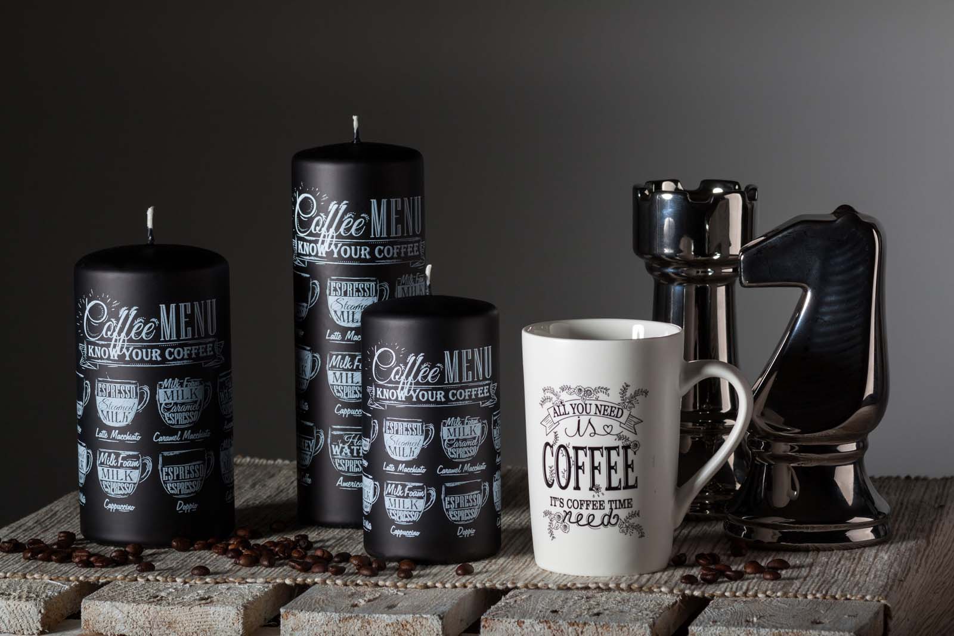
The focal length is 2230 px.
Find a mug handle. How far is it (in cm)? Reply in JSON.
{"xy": [730, 443], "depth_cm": 110.6}
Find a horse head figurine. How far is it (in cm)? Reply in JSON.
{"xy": [817, 388], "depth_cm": 114.1}
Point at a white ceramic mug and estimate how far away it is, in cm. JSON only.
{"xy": [610, 440], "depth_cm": 108.7}
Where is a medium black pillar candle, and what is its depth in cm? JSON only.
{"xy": [335, 295], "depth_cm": 117.6}
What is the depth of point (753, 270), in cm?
114.3
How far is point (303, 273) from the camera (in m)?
1.187
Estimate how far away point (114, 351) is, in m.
1.144
